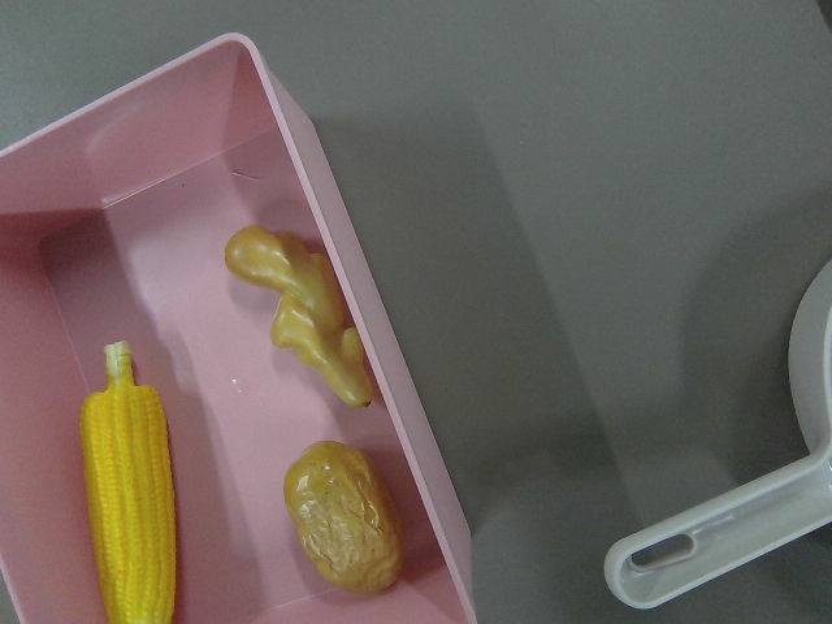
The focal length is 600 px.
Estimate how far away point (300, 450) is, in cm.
40.3
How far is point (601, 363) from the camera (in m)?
0.371
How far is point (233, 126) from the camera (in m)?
0.382
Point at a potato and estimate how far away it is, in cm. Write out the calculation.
Position in the image: (345, 516)
Opposite edges: (312, 444), (377, 591)
Apparent size = sqrt((377 - 312)^2 + (591 - 444)^2) = 161 px
Actual size: about 9.3 cm
Distance from the camera = focal length * actual size / apparent size = 600 * 9.3 / 161 = 34.7 cm
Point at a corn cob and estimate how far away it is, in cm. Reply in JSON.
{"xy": [128, 477], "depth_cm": 37.2}
